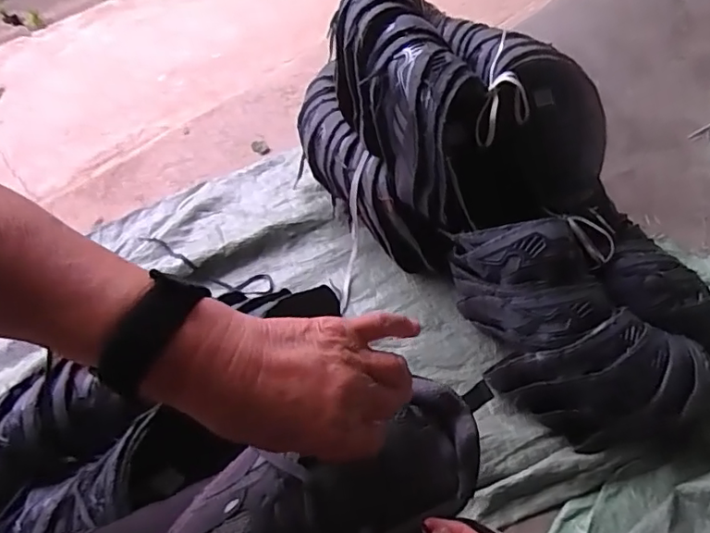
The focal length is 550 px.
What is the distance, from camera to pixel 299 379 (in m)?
0.29

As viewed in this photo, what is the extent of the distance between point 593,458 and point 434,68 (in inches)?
23.45

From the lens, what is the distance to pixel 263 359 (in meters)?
0.29

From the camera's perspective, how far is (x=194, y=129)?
1.38 meters

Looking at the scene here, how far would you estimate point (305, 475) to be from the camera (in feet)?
1.19

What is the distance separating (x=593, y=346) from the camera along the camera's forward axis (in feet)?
2.34

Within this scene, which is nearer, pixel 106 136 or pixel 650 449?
pixel 650 449

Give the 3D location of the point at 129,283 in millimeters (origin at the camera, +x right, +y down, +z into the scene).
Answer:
(-111, 9, 287)

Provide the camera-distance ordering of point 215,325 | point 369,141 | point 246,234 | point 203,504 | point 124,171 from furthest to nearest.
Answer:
point 124,171, point 246,234, point 369,141, point 203,504, point 215,325

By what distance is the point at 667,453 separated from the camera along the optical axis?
2.471 feet

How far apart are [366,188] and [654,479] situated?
2.035 feet

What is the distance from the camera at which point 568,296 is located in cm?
73.8

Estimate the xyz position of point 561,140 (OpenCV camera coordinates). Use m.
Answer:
(0.314, -0.191, 0.818)

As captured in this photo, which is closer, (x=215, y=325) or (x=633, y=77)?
(x=215, y=325)

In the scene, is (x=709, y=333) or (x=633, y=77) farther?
(x=633, y=77)

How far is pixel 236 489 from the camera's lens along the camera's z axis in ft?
1.29

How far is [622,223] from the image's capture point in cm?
88.8

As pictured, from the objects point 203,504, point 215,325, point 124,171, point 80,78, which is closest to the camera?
point 215,325

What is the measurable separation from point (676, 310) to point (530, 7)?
50.36 inches

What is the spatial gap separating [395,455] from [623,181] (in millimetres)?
1013

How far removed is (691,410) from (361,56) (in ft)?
2.25

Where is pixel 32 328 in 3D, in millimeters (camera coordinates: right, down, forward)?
(-155, 30, 282)

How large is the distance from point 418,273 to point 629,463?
0.44 meters
